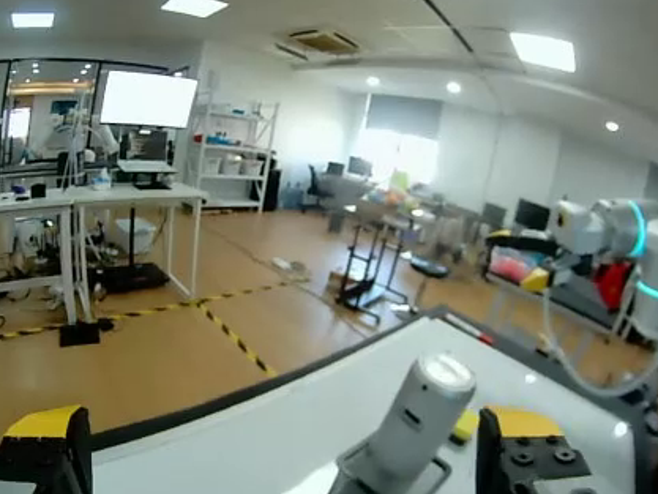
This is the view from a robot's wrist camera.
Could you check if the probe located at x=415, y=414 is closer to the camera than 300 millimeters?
yes
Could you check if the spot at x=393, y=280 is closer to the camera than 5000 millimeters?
yes
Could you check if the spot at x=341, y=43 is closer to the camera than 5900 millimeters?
yes
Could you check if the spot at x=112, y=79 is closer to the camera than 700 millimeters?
no
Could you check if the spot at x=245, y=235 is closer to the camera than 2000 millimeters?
no
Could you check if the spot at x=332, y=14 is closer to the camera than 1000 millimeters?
no
